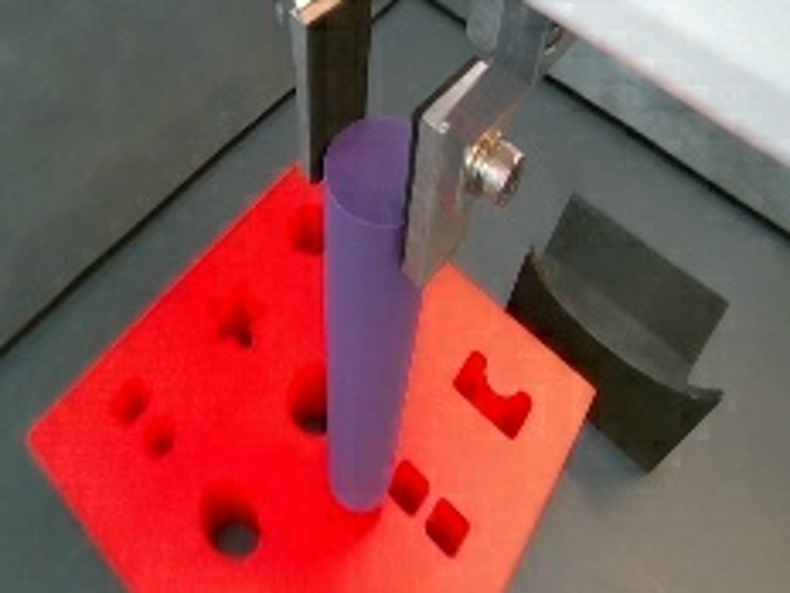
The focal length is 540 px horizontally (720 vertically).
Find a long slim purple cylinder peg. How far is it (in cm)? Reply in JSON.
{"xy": [372, 308], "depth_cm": 17.2}
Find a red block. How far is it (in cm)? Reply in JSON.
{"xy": [192, 454], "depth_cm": 28.1}
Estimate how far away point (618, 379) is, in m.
0.321
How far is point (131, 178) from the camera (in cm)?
40.0
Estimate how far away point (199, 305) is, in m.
0.324
